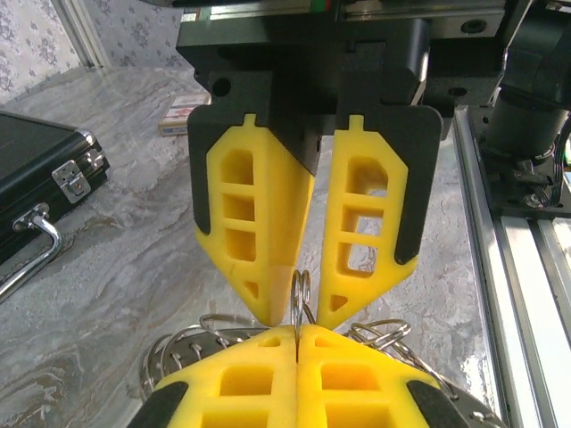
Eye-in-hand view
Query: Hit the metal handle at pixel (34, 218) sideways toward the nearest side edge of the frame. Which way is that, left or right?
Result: left
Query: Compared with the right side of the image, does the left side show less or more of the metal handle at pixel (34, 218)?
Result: more
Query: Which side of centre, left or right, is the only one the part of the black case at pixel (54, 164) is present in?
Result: left
